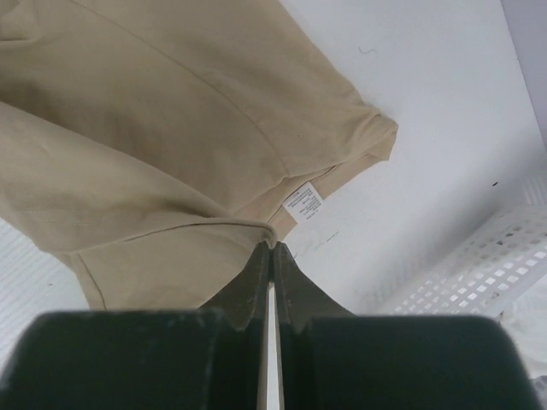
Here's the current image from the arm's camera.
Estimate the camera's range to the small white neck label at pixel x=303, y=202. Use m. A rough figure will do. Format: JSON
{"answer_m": 0.28}
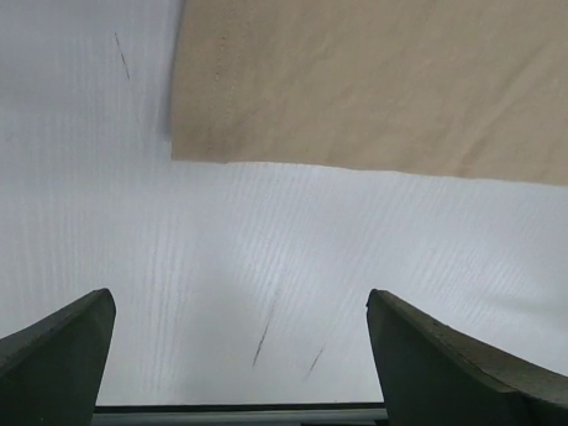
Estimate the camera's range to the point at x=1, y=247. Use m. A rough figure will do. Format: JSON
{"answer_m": 0.20}
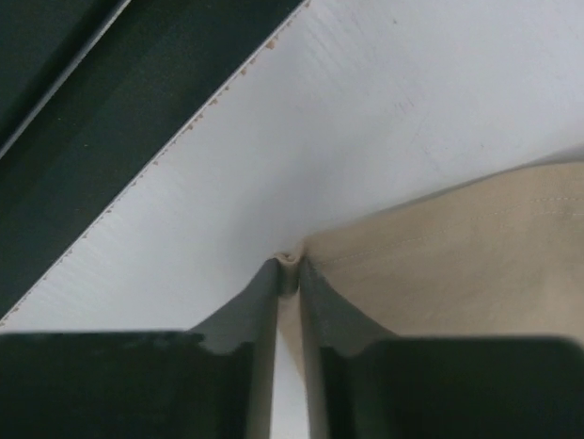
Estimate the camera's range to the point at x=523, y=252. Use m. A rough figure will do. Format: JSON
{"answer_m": 0.15}
